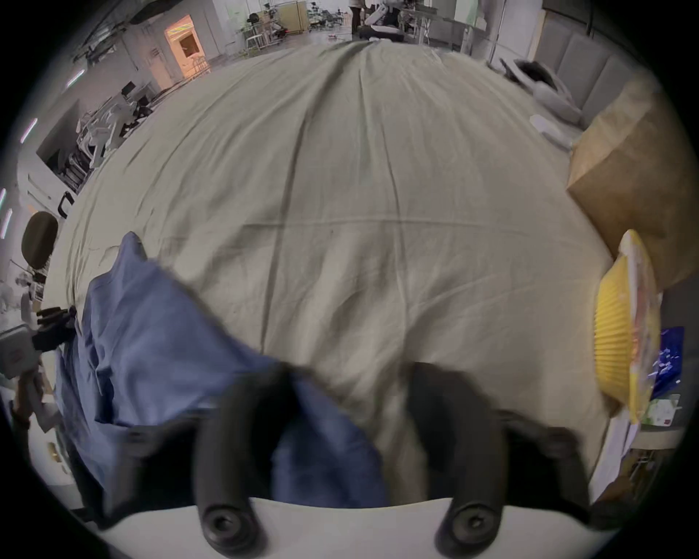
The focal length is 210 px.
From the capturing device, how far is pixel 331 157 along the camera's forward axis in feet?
0.47

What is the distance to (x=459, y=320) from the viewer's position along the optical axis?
10.6 cm

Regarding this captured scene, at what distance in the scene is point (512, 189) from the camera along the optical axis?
13.3cm

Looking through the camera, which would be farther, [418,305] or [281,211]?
[281,211]

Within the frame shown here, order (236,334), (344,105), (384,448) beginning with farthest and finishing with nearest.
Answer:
(344,105) → (236,334) → (384,448)

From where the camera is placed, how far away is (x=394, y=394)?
97 millimetres

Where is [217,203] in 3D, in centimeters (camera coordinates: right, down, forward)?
(-10.6, -6.1, 13.7)

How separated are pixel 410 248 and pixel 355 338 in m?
0.06

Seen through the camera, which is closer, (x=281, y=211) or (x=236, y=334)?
(x=236, y=334)

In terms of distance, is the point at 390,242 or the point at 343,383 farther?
the point at 390,242

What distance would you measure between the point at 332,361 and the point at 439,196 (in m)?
0.13

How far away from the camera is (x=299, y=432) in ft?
0.29

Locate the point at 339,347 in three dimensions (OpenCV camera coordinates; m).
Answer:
(-0.005, 0.035, 0.105)

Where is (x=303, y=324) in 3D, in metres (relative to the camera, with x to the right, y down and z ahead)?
(-0.025, 0.024, 0.109)

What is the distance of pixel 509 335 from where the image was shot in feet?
0.33

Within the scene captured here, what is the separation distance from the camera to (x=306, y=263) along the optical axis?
119mm

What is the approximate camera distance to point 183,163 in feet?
0.54

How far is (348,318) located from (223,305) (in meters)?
0.08

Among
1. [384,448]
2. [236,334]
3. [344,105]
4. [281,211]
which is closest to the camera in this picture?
[384,448]

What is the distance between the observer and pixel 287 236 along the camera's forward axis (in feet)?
0.41

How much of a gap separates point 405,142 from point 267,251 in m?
0.14

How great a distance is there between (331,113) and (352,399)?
24.4cm

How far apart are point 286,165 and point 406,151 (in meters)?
0.10
